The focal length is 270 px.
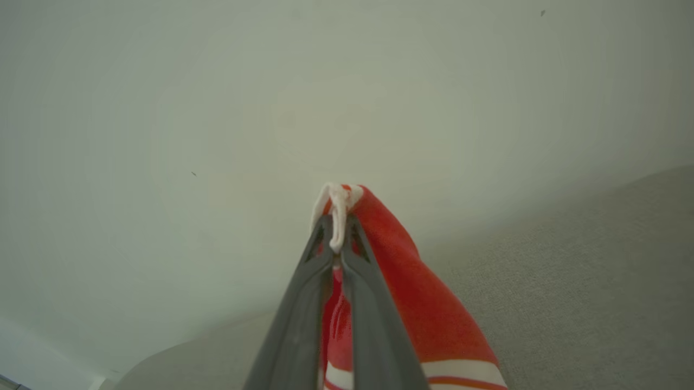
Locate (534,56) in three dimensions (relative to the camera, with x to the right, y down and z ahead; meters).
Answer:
(0.246, -0.212, 0.342)

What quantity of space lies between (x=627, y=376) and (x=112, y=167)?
0.73 metres

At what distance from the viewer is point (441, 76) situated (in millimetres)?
366

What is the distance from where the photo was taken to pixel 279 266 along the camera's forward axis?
54.9 cm

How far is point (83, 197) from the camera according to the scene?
51.8 cm

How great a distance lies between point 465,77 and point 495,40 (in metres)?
0.05

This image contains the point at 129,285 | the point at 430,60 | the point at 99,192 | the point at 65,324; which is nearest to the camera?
the point at 430,60

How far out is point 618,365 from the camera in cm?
17.7

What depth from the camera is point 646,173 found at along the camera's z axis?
39.0 centimetres

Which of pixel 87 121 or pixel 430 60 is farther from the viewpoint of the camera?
pixel 87 121

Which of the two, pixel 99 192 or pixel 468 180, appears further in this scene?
pixel 99 192

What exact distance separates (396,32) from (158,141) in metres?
0.42

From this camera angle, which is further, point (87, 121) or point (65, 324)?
point (65, 324)

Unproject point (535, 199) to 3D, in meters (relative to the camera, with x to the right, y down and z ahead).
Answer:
(0.306, -0.029, 0.429)

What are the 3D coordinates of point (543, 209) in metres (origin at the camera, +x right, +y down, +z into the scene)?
(0.324, -0.012, 0.435)

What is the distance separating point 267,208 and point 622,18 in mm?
576

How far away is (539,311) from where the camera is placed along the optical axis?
0.24m

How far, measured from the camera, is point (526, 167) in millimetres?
408

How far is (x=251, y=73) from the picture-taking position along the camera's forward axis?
1.269 feet

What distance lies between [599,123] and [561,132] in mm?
52

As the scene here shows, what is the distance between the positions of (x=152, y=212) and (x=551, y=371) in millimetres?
644

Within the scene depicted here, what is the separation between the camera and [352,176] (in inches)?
17.55

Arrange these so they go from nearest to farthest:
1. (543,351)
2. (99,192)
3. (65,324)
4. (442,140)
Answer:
(543,351) → (442,140) → (99,192) → (65,324)
